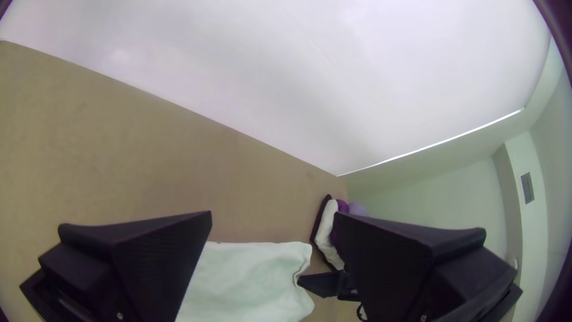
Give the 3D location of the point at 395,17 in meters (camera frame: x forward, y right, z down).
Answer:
(0.280, 0.252, -0.300)

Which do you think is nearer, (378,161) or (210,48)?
(210,48)

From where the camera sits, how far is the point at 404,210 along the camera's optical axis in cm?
163.6

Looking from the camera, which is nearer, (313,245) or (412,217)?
(313,245)

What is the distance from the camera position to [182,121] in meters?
0.34

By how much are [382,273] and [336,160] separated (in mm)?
931

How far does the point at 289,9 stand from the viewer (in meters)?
0.29

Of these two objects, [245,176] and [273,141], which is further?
[273,141]

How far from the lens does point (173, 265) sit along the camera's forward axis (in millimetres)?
66

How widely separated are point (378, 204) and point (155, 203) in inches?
79.14

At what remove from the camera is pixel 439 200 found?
1419 millimetres

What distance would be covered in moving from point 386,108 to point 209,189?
58.7 cm

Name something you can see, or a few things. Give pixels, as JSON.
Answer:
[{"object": "shirt", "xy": [250, 281]}]

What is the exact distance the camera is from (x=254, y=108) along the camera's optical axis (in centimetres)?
55.0

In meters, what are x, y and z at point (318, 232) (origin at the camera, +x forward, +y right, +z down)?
(0.524, 0.126, 0.182)

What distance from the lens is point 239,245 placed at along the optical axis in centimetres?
34.7

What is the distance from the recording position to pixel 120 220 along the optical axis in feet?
0.70

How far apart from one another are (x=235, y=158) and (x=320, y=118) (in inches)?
13.16
